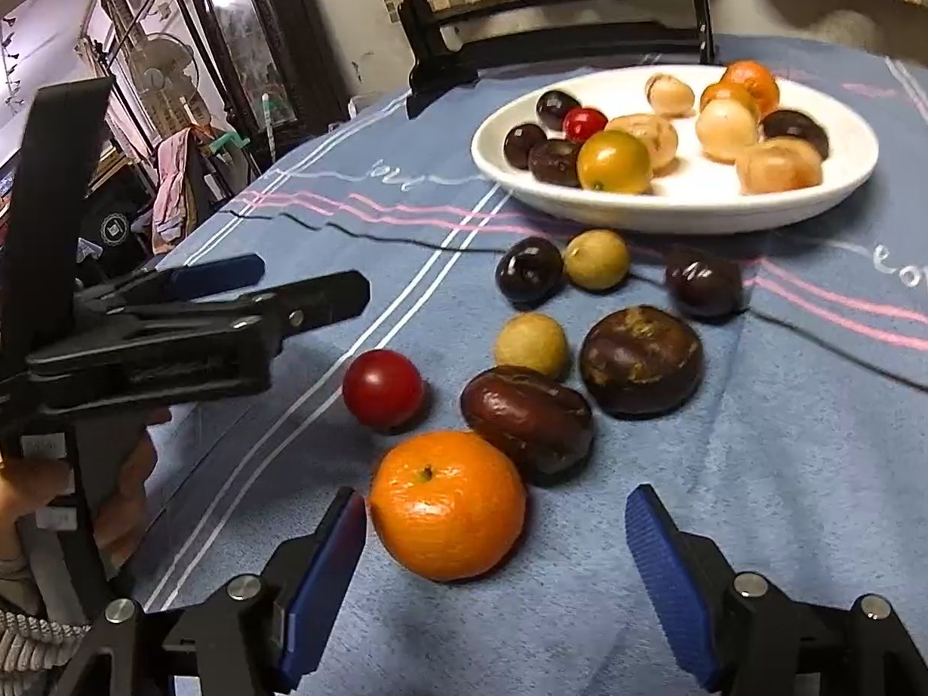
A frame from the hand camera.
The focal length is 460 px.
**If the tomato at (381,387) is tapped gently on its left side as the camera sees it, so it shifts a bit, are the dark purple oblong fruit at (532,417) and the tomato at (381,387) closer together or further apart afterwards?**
Closer together

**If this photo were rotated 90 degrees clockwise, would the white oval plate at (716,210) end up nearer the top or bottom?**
Bottom

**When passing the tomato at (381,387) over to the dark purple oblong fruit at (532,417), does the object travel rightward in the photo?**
Yes

